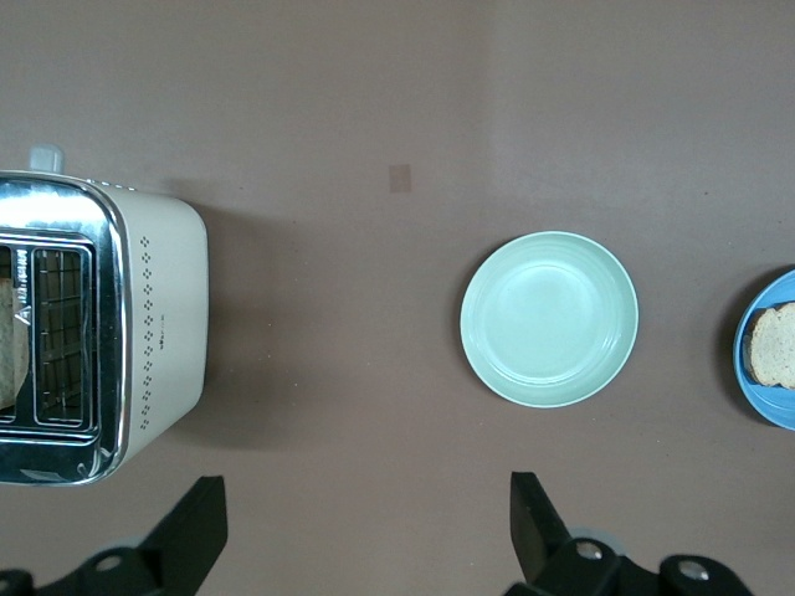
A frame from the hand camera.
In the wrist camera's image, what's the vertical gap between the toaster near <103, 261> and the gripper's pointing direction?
up: 8 cm
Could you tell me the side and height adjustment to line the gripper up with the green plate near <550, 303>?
right: 18 cm, then up: 3 cm
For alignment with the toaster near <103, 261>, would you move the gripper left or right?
left
